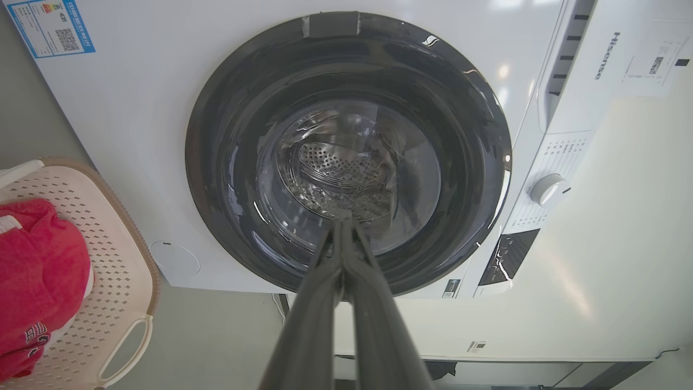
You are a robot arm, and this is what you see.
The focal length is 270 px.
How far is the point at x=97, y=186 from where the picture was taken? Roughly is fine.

35 centimetres.

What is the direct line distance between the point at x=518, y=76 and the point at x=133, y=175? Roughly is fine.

61 centimetres.

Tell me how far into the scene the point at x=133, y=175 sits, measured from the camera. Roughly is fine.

45 centimetres.

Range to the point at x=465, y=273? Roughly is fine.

53 centimetres.

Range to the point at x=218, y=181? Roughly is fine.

40 centimetres.

